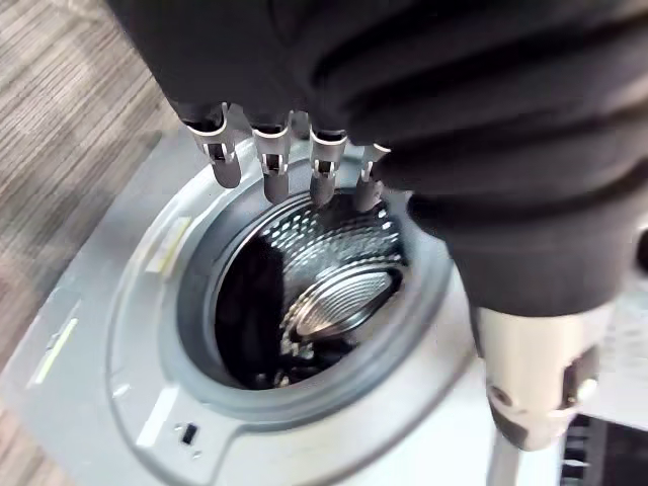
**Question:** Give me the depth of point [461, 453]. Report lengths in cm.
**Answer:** As far as I can tell, point [461, 453] is 17.0 centimetres from the camera.

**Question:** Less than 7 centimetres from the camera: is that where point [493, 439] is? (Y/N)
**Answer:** N

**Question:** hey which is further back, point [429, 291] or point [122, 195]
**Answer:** Between point [429, 291] and point [122, 195], the object deeper in the scene is point [122, 195].

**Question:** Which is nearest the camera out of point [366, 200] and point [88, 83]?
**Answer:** For point [366, 200] versus point [88, 83], closer to the camera is point [366, 200].

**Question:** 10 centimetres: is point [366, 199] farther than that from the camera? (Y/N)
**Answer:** Y

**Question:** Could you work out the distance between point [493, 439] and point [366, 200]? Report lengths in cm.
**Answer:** The actual distance between point [493, 439] and point [366, 200] is close to 15.2 centimetres.

